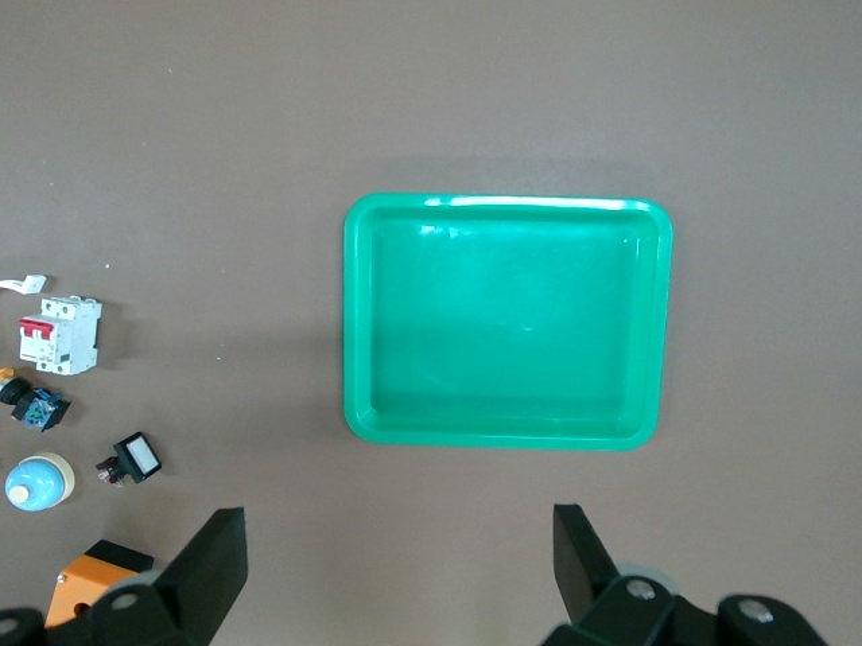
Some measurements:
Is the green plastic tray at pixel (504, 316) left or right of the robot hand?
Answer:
Right
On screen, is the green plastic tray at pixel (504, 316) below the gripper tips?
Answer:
No
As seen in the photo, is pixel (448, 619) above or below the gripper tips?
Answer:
Below
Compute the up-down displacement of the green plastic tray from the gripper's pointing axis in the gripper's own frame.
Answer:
2.2 cm up
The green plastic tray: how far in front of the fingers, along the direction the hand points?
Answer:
40.4 cm
